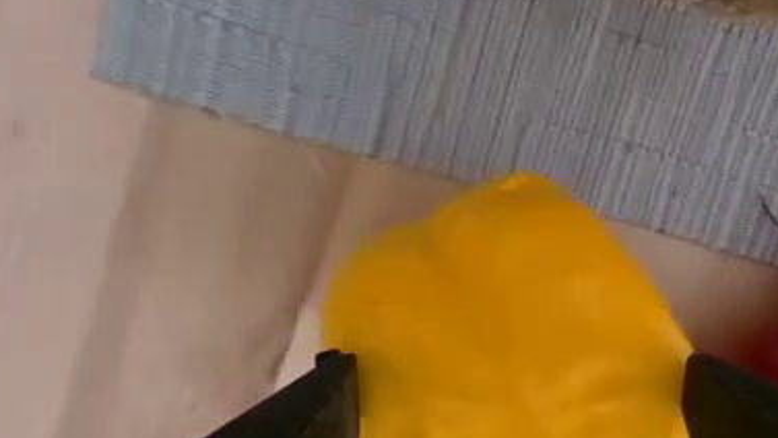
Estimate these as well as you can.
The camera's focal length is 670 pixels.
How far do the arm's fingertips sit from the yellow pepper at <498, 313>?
1.2 cm in a straight line.

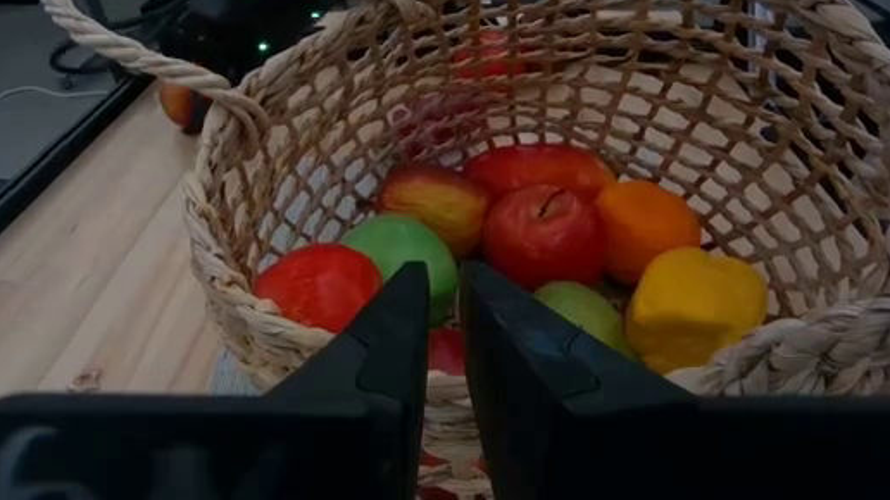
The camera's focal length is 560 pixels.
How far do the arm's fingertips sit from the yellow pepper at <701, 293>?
24.1 cm in a straight line.

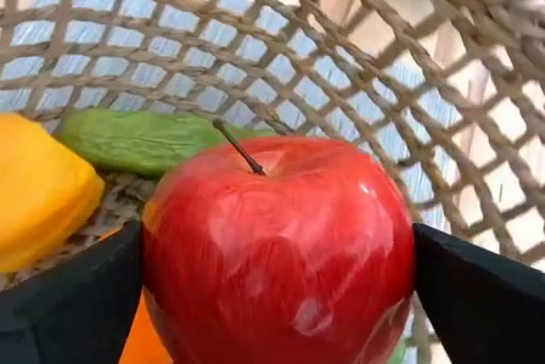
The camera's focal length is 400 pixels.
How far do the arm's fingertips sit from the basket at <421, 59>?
13.4 cm in a straight line.

